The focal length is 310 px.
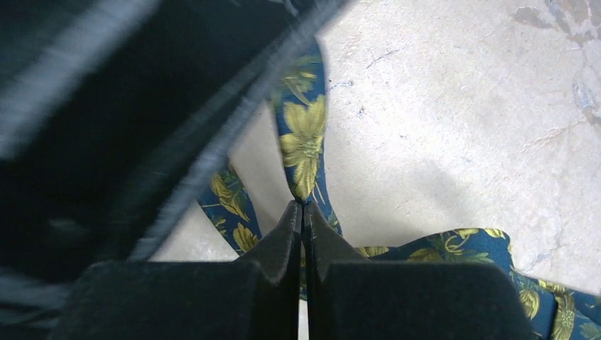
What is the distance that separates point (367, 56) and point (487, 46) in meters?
0.09

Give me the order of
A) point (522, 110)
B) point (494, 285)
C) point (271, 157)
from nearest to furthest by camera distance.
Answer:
point (494, 285)
point (271, 157)
point (522, 110)

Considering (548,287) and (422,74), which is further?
(548,287)

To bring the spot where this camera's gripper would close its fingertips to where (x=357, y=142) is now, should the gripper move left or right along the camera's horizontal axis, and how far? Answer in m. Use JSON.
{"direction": "right", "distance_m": 0.038}

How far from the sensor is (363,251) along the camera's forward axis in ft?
0.74

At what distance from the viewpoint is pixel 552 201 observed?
243 mm

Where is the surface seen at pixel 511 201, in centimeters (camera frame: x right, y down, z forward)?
(16.0, 2.1, 23.8)

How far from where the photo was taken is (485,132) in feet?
0.76

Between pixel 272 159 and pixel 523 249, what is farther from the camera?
pixel 523 249

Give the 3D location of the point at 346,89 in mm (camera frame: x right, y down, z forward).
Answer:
(28, -60, 216)

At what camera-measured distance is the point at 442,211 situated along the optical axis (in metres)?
0.23

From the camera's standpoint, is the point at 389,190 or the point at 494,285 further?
the point at 389,190

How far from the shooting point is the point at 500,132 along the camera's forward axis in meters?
0.23

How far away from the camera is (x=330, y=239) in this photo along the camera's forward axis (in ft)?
0.31

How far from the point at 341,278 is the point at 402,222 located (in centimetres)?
20.7

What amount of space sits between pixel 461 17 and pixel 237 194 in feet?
0.68

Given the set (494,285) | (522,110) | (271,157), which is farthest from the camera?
(522,110)

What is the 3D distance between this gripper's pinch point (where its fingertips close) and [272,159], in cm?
7.1

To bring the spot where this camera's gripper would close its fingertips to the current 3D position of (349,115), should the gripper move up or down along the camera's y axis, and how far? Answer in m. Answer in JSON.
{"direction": "up", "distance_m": 0.057}

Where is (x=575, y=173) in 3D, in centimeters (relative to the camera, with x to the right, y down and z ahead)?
(21.7, -0.2, 24.5)

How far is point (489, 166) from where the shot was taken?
0.23m

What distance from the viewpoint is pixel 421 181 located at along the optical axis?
227 millimetres

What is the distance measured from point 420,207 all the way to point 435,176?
0.083 feet

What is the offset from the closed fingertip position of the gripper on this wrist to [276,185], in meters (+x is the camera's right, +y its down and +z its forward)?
(-0.019, -0.008, 0.064)

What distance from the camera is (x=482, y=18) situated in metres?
0.23

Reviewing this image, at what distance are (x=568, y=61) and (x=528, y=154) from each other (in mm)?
79

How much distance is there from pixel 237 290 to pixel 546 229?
0.29 metres
